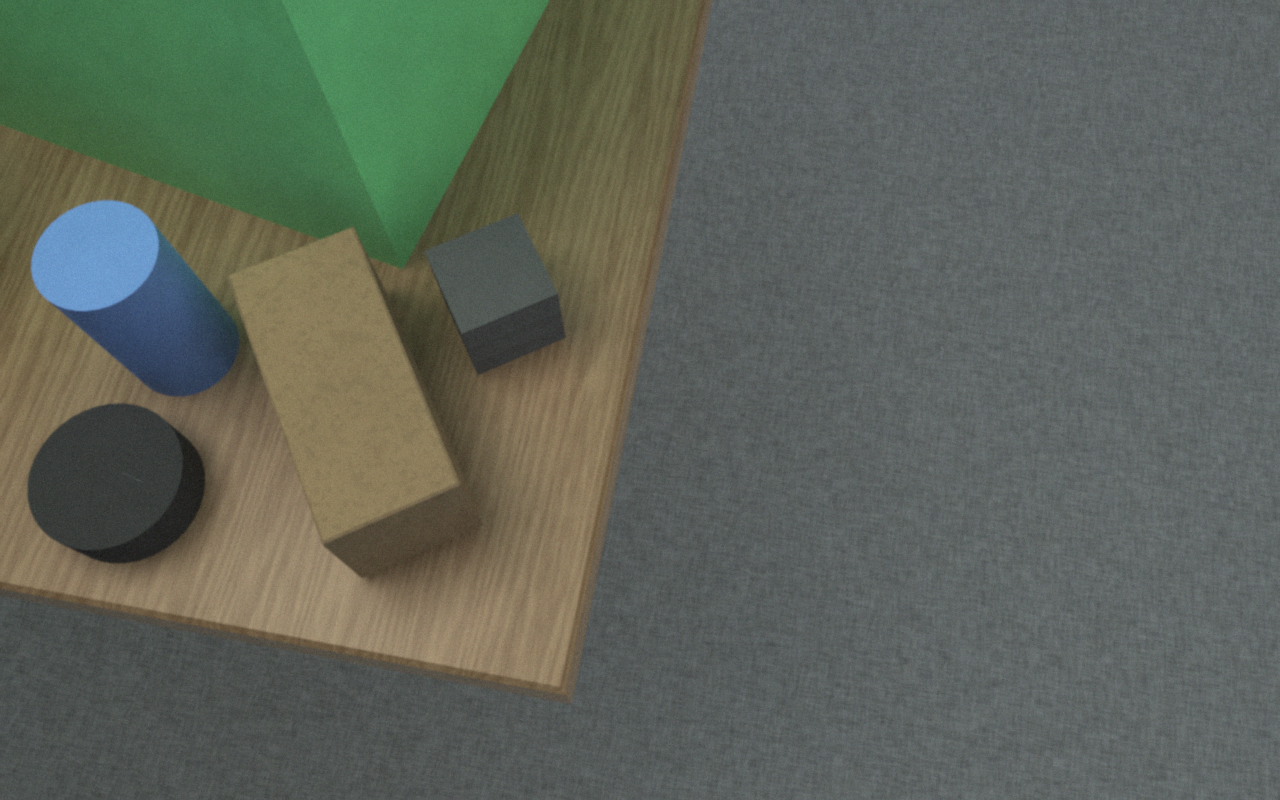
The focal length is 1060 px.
Range to the cylinder located at 135,297?
1) 3 inches 2) 1 inch 3) 6 inches 4) 12 inches
-> 4
Is point 1022,490 further back in the scene than the box located at 352,405?
1) No 2) Yes
-> 2
Camera-to-cube located at 497,293 range?
1) 2 inches 2) 13 inches 3) 7 inches 4) 4 inches
-> 2
For this image, determine the depth of the cap located at 116,483.
1) 3 inches 2) 13 inches 3) 6 inches
-> 2
Please report the distance between the lens and point 381,465.
1) 12 inches 2) 56 inches 3) 26 inches
-> 1
i need the depth for point 806,799
1) 36 inches 2) 75 inches
-> 1
